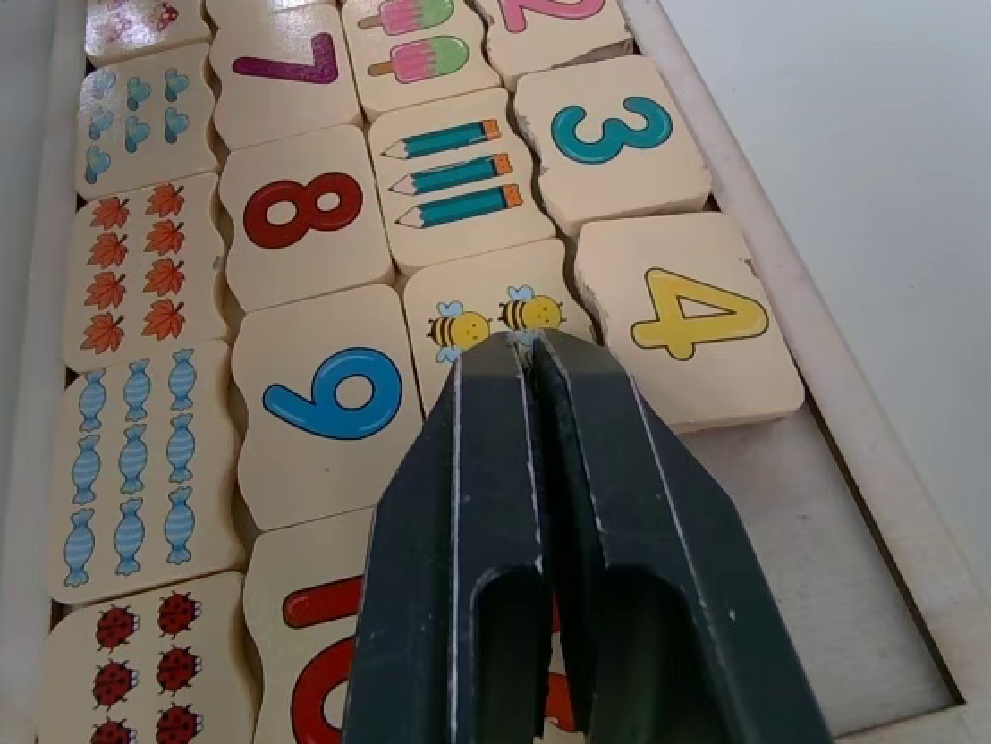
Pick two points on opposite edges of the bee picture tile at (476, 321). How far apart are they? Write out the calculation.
Physical span ~ 2.7 cm
Endpoints: (412, 345), (570, 288)
Span in the image = sqrt((570 - 412)**2 + (345 - 288)**2) = 168 px
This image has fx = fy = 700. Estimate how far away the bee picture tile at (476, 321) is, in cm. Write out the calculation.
Distance = focal length * physical span / span in the image = 700 * 2.7 / 168 = 11.3 cm
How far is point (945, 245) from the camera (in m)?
0.110
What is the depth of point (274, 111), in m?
0.136
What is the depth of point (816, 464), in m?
0.097
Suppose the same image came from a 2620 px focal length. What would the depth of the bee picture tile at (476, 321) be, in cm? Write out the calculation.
Distance = focal length * physical span / span in the image = 2620 * 2.7 / 168 = 42.1 cm
